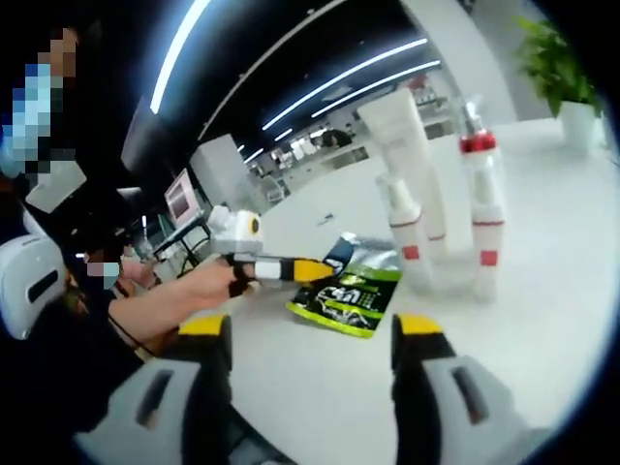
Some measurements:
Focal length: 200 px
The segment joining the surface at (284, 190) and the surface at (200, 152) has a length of 9 feet.
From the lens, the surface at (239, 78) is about 8 feet away.
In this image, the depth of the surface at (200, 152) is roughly 14 feet.
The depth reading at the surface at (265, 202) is 13 feet.
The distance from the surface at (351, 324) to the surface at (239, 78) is 12 feet.
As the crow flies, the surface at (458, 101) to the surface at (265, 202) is 13 feet.
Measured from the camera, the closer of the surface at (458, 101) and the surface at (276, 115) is the surface at (458, 101).
